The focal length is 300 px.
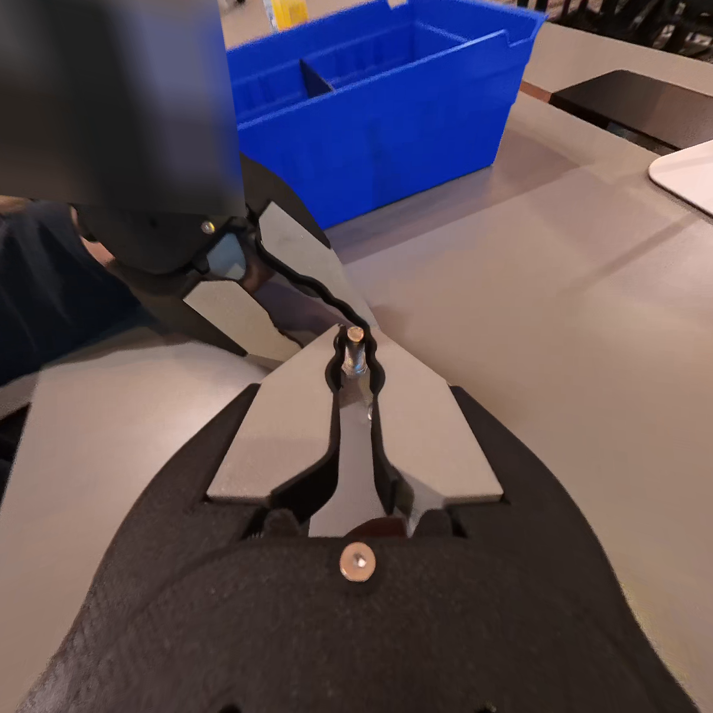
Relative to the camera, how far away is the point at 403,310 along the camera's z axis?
8.94 inches

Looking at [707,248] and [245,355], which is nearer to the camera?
[245,355]

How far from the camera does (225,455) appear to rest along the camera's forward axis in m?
0.072

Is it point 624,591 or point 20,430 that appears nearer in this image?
point 624,591

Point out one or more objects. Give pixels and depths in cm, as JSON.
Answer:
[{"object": "blue divided bin", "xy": [386, 116], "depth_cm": 23.0}, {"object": "bolt", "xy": [353, 353], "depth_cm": 14.2}]

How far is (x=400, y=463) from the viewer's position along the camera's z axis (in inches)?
2.77

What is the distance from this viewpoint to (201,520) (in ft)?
0.194

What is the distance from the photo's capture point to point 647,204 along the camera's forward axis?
0.797 feet

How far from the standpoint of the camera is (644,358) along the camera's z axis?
17.8 centimetres

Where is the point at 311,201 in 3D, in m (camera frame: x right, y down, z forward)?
(-0.040, -0.137, 0.266)

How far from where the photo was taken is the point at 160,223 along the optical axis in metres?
0.139

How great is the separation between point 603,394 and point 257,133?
0.908 ft

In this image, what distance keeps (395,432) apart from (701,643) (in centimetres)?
15.8

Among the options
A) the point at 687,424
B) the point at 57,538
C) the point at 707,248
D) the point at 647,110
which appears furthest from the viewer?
the point at 647,110

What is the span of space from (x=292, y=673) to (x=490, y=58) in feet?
1.108

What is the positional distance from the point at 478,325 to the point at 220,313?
0.541ft

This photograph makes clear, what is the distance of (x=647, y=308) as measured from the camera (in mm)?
195

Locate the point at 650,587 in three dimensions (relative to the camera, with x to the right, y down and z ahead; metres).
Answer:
(0.124, 0.098, 0.126)
